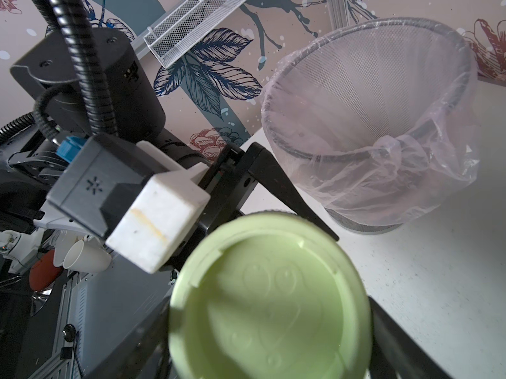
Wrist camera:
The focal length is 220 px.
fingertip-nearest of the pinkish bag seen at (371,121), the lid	The lid.
